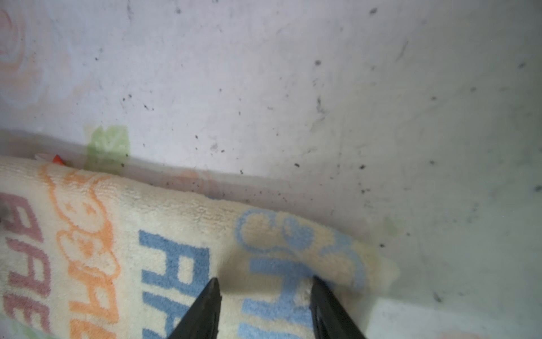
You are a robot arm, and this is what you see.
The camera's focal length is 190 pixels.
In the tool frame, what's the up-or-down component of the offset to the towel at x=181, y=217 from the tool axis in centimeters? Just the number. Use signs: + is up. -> 2.9
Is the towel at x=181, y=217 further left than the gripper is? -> yes
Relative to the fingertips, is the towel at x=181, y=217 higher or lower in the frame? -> higher
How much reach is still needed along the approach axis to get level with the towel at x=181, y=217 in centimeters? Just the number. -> 1.5
